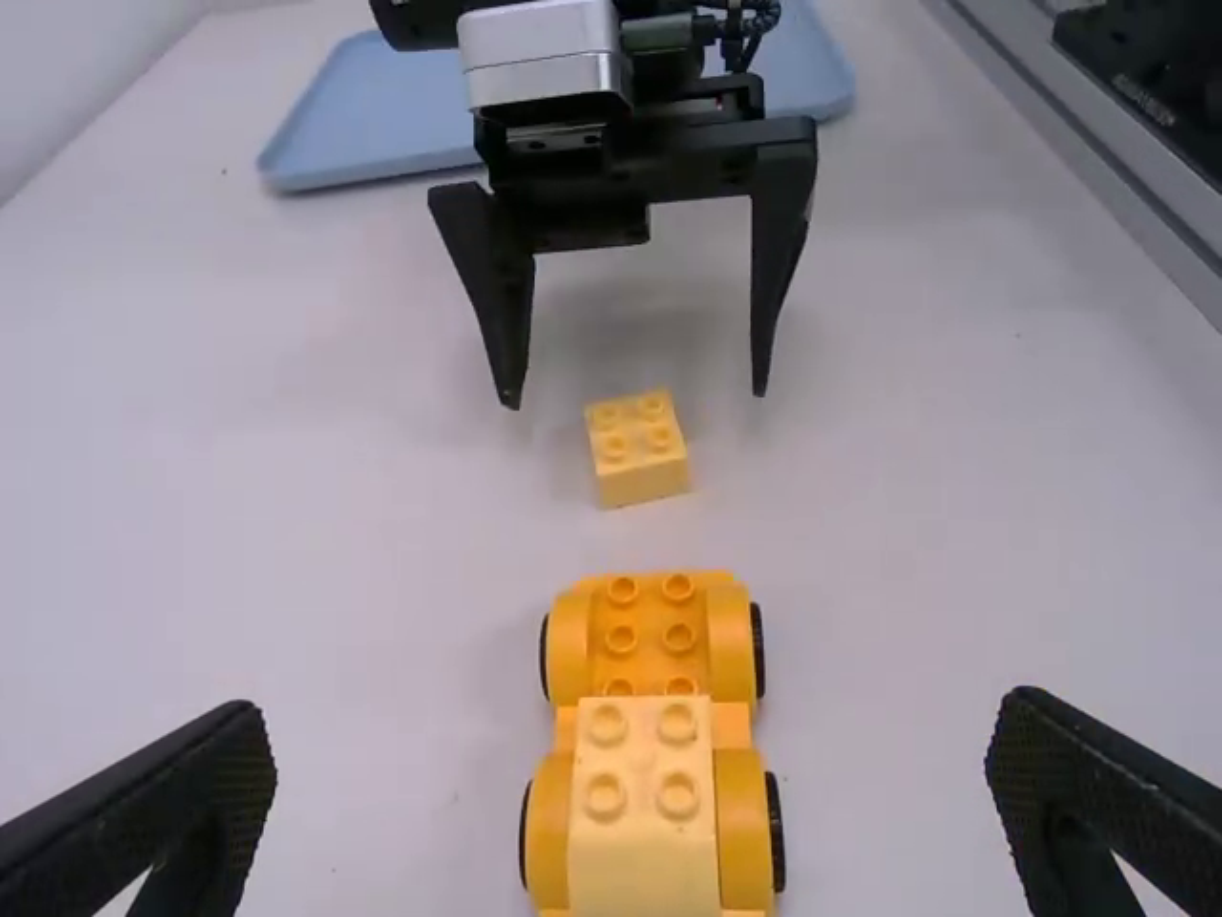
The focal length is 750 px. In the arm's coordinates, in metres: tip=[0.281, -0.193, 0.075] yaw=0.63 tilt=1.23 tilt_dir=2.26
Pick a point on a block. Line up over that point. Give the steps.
Block: pixel (638, 447)
Where the gripper would land: (702, 903)
Offset right in the image ≈ -0.013 m
Offset up in the image ≈ 0.145 m
Image right, in the arm's axes = (cos(yaw), sin(yaw)) = (cos(0.63), sin(0.63)) = (0.808, 0.589)
Image up, in the arm's axes = (-sin(yaw), cos(yaw)) = (-0.589, 0.808)
Move = offset right × image right + offset up × image up = -0.013 × (0.808, 0.589) + 0.145 × (-0.589, 0.808) = (-0.096, 0.110) m
Target = tip + move = (0.281, -0.193) + (-0.096, 0.110) = (0.185, -0.083) m
Length of the move = √((-0.096)² + 0.110²) = 0.146 m
Lined up to begin with (within 0.02 m)? 0.146 ≥ 0.02, so no
